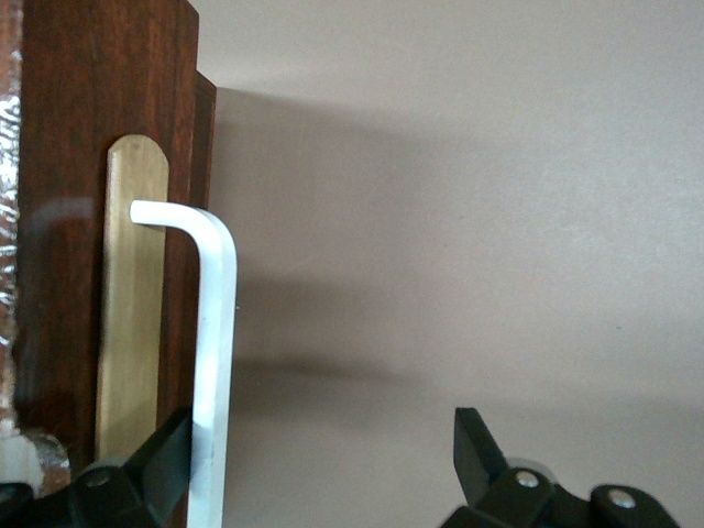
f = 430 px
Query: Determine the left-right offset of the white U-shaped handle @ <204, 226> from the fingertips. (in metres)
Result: It's 0.038 metres to the left.
